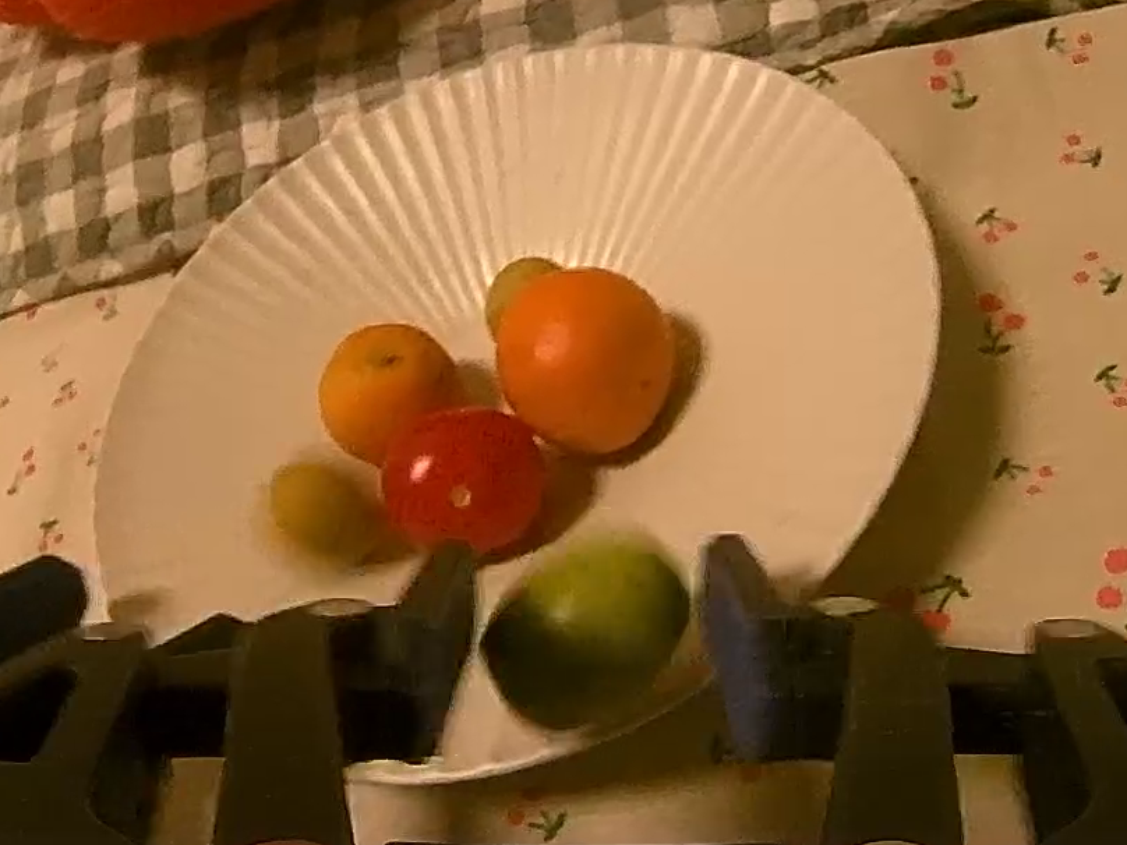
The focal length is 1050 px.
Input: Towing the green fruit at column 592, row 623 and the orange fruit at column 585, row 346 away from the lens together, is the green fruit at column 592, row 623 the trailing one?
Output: Yes.
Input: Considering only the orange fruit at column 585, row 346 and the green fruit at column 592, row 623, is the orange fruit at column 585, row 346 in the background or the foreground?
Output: The background.
